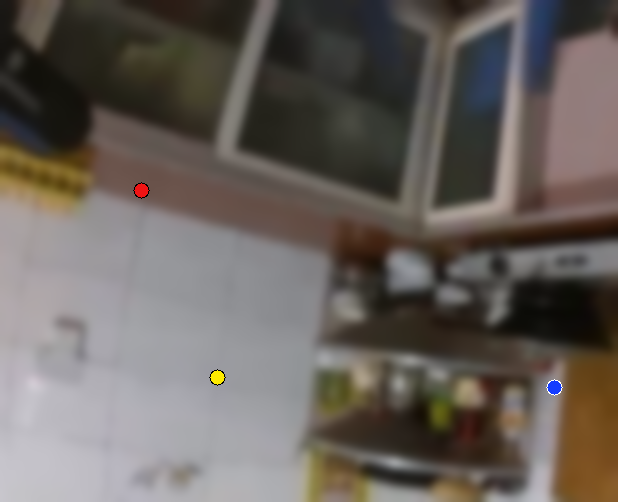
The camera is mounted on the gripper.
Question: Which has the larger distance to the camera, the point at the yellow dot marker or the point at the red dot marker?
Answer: point at the yellow dot marker

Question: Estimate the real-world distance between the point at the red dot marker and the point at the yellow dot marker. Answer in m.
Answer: 0.64

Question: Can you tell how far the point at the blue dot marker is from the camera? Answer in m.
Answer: 1.63

